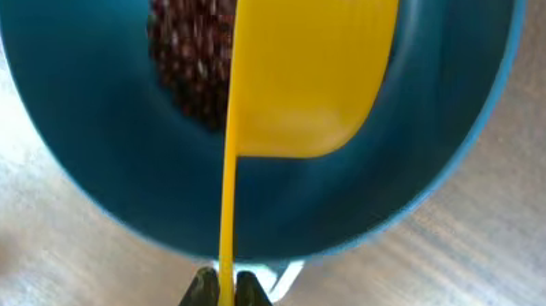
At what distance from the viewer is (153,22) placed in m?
0.198

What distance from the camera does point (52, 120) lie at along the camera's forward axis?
168 mm

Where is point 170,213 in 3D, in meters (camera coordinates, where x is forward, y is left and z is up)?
(0.169, 0.040, -0.023)

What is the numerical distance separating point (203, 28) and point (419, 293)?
0.174 meters

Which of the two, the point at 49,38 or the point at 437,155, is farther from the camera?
the point at 49,38

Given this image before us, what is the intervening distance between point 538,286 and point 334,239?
137 millimetres

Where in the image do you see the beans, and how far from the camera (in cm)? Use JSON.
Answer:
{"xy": [196, 34], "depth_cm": 19.1}

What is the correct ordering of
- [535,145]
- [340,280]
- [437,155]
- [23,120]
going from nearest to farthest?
1. [437,155]
2. [535,145]
3. [340,280]
4. [23,120]

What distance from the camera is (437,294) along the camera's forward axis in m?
0.239

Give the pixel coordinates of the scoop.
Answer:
(319, 34)

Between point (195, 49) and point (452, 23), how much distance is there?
4.05 inches

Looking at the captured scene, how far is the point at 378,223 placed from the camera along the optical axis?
130 mm

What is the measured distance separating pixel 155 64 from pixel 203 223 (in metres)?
0.081

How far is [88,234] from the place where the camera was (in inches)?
12.34

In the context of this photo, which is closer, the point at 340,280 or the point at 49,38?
the point at 49,38

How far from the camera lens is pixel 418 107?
0.160 meters

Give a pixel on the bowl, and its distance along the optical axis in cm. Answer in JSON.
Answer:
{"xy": [58, 47], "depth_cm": 17.4}

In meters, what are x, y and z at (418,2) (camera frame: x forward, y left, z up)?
(0.166, -0.053, 0.056)

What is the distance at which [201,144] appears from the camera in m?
0.203

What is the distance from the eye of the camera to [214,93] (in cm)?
19.5
